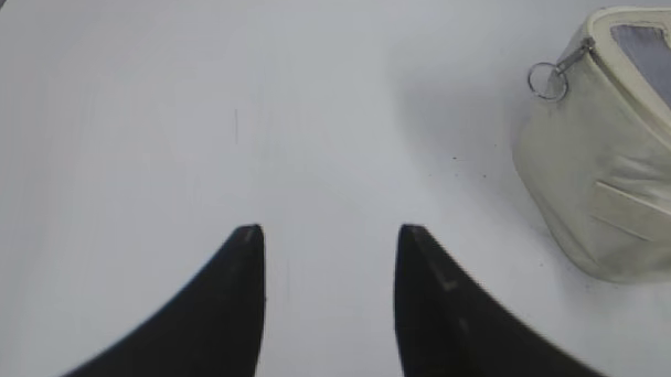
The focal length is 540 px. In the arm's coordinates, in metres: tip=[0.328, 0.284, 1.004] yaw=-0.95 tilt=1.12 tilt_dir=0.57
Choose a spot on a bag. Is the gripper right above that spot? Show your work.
Bag: at (605, 170)
Where the gripper would land: below the picture
Error right in the picture ≈ 0.196 m
Error up in the picture ≈ 0.159 m
Picture right, in the arm's axes = (cos(yaw), sin(yaw)) = (cos(-0.95), sin(-0.95)) = (0.582, -0.813)
Picture up, in the arm's axes = (-sin(yaw), cos(yaw)) = (0.813, 0.582)
Move = error right × picture right + error up × picture up = 0.196 × (0.582, -0.813) + 0.159 × (0.813, 0.582) = (0.243, -0.067) m
New position = tip + move = (0.328, 0.284) + (0.243, -0.067) = (0.571, 0.217) m
Distance to move = √(0.243² + (-0.067)²) = 0.252 m
Lined up (within 0.02 m)? 0.252 ≥ 0.02, so no
